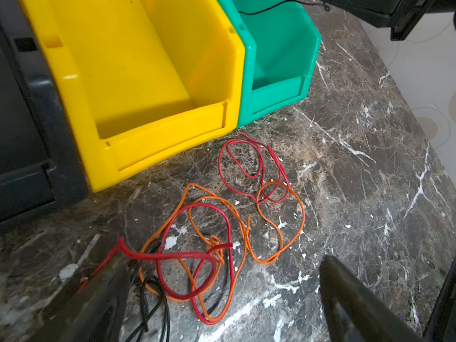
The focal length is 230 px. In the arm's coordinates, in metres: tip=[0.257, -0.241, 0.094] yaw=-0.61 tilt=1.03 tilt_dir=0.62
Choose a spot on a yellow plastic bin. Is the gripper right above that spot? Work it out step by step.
Yellow plastic bin: at (142, 45)
Spot straight below the gripper: (163, 270)
Error right in the image ≈ -0.042 m
Error up in the image ≈ 0.179 m
Image right, in the arm's axes = (cos(yaw), sin(yaw)) = (cos(-0.61), sin(-0.61)) = (0.820, -0.573)
Image up, in the arm's axes = (-sin(yaw), cos(yaw)) = (0.573, 0.820)
Move = error right × image right + error up × image up = -0.042 × (0.820, -0.573) + 0.179 × (0.573, 0.820) = (0.068, 0.171) m
New position = tip + move = (0.257, -0.241) + (0.068, 0.171) = (0.325, -0.070) m
Distance to move = √(0.068² + 0.171²) = 0.184 m
Lined up (within 0.02 m)? 0.184 ≥ 0.02, so no
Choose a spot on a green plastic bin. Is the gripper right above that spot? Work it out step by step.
Green plastic bin: at (279, 34)
Spot straight below the gripper: (163, 270)
Error right in the image ≈ 0.098 m
Error up in the image ≈ 0.228 m
Image right, in the arm's axes = (cos(yaw), sin(yaw)) = (cos(-0.61), sin(-0.61)) = (0.820, -0.573)
Image up, in the arm's axes = (-sin(yaw), cos(yaw)) = (0.573, 0.820)
Move = error right × image right + error up × image up = 0.098 × (0.820, -0.573) + 0.228 × (0.573, 0.820) = (0.211, 0.131) m
New position = tip + move = (0.257, -0.241) + (0.211, 0.131) = (0.468, -0.110) m
Distance to move = √(0.211² + 0.131²) = 0.248 m
Lined up (within 0.02 m)? 0.248 ≥ 0.02, so no
